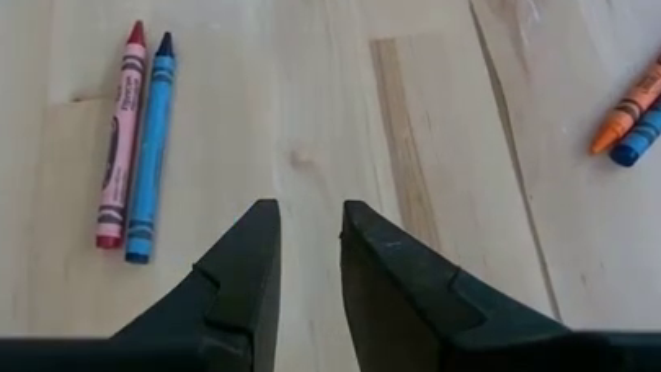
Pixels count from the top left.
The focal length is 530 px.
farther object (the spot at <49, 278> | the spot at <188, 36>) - The spot at <188, 36>.
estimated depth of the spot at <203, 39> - 8.2 inches.
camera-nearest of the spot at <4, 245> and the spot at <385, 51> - The spot at <4, 245>.
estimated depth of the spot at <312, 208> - 7.6 inches.
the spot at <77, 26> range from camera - 8.2 inches.
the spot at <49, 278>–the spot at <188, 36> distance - 4.2 inches.
